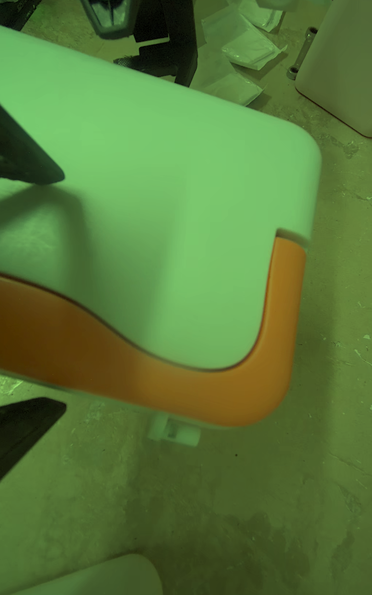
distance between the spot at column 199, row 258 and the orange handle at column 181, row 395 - 2 in
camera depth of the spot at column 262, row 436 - 9 in
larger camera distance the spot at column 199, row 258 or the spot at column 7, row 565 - the spot at column 7, row 565
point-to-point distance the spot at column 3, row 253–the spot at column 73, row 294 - 1 in
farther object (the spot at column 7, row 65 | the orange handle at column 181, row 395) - the spot at column 7, row 65
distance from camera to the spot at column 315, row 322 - 10 in
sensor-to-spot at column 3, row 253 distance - 3 in
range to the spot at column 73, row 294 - 3 in
